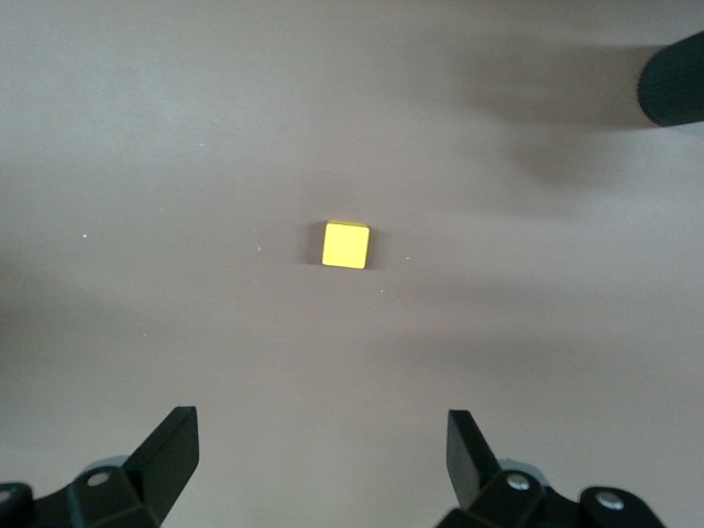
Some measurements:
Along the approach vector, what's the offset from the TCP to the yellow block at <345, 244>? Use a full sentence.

Along the tool axis, the yellow block at <345, 244> sits beyond the tool tip by 34.5 centimetres.

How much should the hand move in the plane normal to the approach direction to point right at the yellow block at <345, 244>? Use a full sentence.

In the tool frame, pointing the fingers straight at the yellow block at <345, 244> calls for a shift of 0.4 centimetres to the right and 4.5 centimetres up.

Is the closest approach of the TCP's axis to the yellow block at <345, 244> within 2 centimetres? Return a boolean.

False

